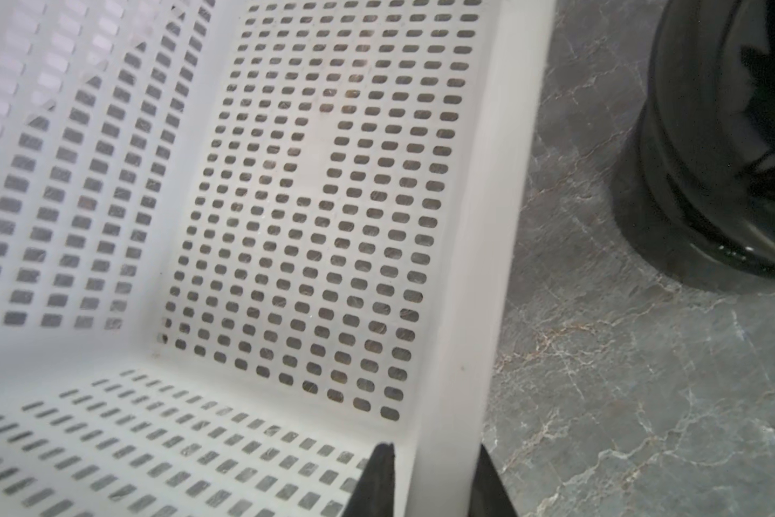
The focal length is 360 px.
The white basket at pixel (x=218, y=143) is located 0.22 metres from the end effector's fingertips.
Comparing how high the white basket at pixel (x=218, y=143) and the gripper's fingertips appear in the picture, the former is higher.
